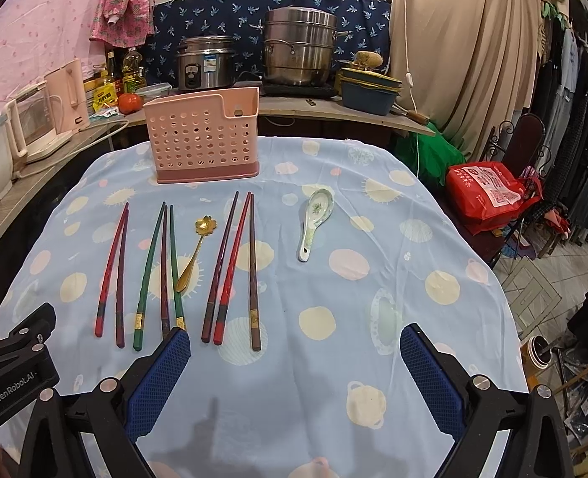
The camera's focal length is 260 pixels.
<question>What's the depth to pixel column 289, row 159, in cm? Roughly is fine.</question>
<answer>Approximately 48 cm.</answer>
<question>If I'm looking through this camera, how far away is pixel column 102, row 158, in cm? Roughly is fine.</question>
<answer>That's 49 cm.</answer>
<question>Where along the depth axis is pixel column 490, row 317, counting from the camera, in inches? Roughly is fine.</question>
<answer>Estimated at 9 in.</answer>
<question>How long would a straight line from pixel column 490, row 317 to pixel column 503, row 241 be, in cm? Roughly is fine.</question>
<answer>That's roughly 94 cm.</answer>
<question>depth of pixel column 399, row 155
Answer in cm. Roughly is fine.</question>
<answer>95 cm.</answer>
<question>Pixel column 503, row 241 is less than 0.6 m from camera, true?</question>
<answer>nope</answer>
